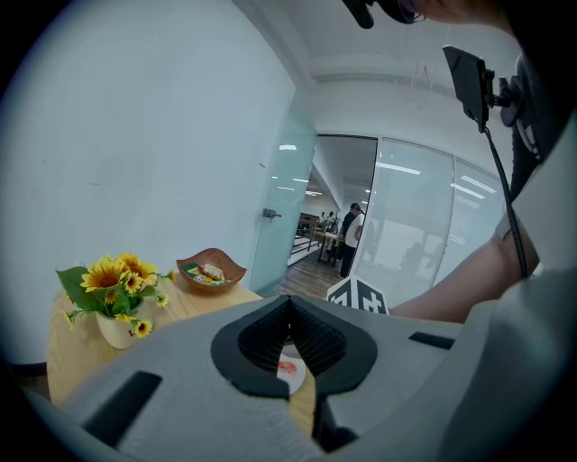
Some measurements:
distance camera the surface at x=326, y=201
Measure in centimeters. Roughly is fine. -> Roughly 359 cm.
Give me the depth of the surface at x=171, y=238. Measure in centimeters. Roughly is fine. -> Looks like 62 cm.
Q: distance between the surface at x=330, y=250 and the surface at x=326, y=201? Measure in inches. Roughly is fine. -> It comes to 52 in.
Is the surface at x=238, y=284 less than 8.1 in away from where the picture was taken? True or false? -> False.
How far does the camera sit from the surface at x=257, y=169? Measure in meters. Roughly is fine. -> It's about 1.07 m away.
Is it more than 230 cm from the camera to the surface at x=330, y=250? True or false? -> True.
